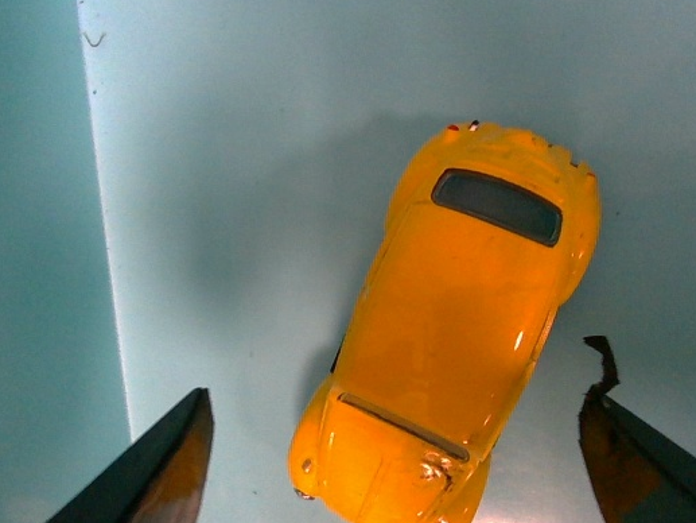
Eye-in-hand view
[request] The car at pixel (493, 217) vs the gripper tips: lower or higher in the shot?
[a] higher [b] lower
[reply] a
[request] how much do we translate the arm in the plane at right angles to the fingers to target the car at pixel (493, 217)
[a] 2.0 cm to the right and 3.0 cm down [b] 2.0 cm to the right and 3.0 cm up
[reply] b
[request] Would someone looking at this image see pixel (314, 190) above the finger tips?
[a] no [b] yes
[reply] b
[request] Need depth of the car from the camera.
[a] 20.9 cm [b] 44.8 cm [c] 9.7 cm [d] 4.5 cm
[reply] c
